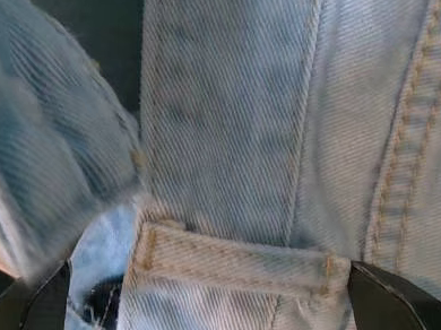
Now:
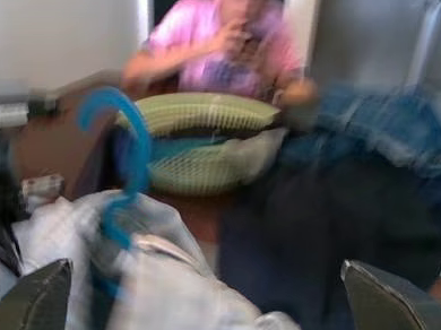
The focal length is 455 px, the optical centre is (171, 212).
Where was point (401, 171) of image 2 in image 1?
out of view
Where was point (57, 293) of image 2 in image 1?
on the gripper
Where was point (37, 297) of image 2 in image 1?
on the gripper
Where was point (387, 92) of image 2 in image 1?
out of view
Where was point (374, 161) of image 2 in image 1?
out of view
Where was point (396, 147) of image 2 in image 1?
out of view
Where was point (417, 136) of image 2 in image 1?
out of view
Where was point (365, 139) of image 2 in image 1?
out of view
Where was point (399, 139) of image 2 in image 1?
out of view
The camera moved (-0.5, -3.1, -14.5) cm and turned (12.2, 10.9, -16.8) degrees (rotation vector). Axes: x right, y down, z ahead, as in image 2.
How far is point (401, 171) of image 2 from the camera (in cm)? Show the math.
Match in image 1: out of view, so can't triangulate
Depth by eye: about 63.8 cm
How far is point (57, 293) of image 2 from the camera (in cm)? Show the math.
Match in image 1: it moves with the camera, so can't triangulate
Depth by eye: about 9.5 cm
